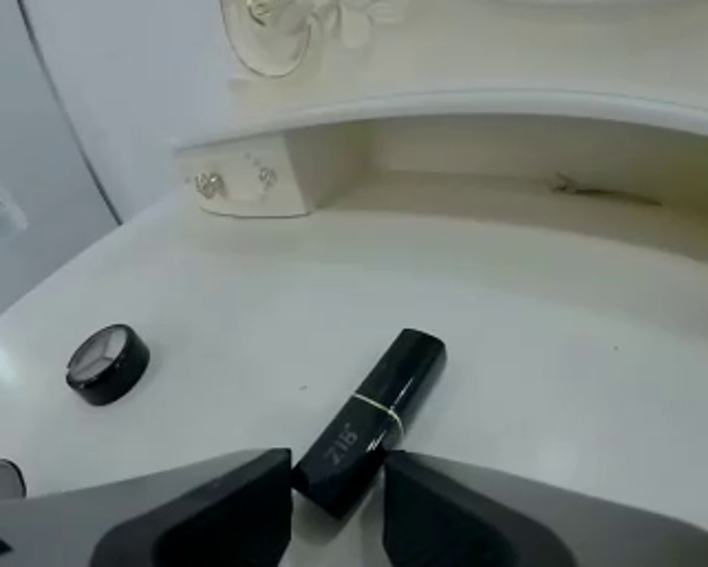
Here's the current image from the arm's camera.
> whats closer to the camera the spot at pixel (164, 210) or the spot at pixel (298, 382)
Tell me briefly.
The spot at pixel (298, 382).
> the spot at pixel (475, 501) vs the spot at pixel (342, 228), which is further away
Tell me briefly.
It would be the spot at pixel (342, 228).
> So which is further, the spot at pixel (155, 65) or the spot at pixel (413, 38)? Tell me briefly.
I'd go with the spot at pixel (155, 65).
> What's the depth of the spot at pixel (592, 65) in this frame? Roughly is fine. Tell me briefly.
Roughly 18 centimetres.
